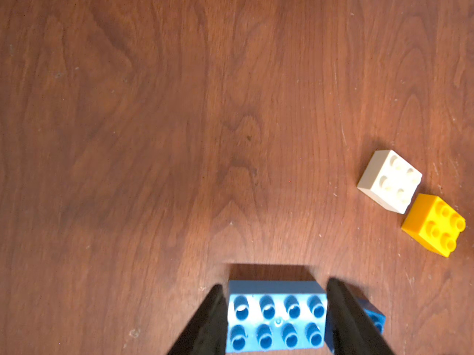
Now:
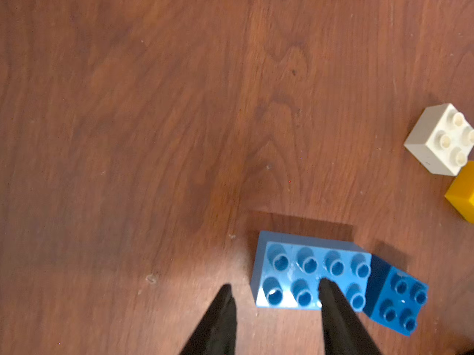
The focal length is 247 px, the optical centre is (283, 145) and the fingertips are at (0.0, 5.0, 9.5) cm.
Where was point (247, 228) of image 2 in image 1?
[217, 279]
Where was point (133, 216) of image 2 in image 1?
[116, 280]
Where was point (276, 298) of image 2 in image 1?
[240, 344]
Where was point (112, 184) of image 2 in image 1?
[96, 256]
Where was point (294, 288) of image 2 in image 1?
[258, 332]
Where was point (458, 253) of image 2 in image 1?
[420, 279]
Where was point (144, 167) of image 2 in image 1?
[122, 237]
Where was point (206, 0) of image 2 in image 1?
[167, 90]
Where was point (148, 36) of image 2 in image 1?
[119, 127]
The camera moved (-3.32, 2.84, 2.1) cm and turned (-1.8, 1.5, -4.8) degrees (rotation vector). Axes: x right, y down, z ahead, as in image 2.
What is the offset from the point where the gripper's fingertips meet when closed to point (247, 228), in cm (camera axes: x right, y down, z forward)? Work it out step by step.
Match in image 1: (217, 279)
Lens distortion: small
With the camera's turn undone = (217, 279) rotated by (1.8, -1.5, 4.8) degrees = (201, 264)
Disparity in x = 201 - 247 = -46 px
Pixels from centre = 201 - 283 = -82 px
Depth = (focal length × move right - pixels from centre × move ahead) / disparity = (247 × (-3.32) - (-82) × 2.1) / (-46) = (-820.04 - (-172.2)) / (-46) = -647.84 / (-46) = 14.1 cm
Right of the camera ≈ -2.0 cm
Down from the camera ≈ 4.5 cm
Offset = (right, down, depth) - fingertips = (-2.0, 4.5, 14.1) - (0.0, 5.0, 9.5) = (-2.0, -0.5, 4.6) cm
Would the fingertips close on that exact spot? no
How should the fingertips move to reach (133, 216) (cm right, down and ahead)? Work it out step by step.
Match in image 1: (116, 280)
Lens distortion: small, but non-square pixels can throw off triangulation
Depth by eye ≈ 12.4 cm
Right of the camera ≈ -7.5 cm
Down from the camera ≈ 3.3 cm
Offset = (right, down, depth) - fingertips = (-7.5, 3.3, 12.4) - (0.0, 5.0, 9.5) = (-7.5, -1.7, 2.9) cm
Would the fingertips close on that exact spot? no
